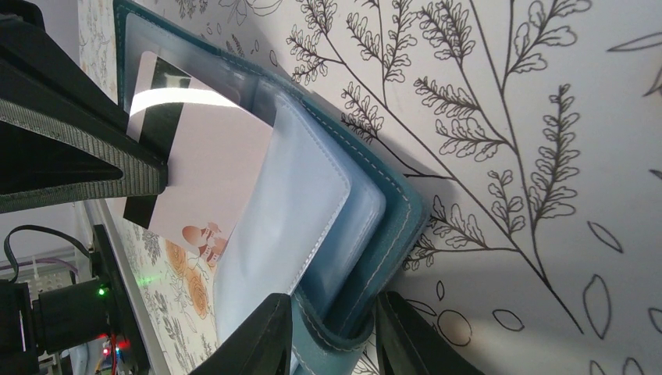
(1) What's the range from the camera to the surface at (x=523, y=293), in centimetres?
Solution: approximately 7.0 cm
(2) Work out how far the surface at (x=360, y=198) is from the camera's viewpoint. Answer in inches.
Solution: approximately 3.2 in
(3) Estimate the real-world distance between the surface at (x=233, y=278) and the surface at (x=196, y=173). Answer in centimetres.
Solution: approximately 4.5 cm
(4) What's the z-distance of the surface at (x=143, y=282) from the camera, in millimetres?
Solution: approximately 310 mm
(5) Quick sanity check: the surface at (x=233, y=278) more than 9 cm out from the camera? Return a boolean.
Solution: true
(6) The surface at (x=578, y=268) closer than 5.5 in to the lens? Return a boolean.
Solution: true
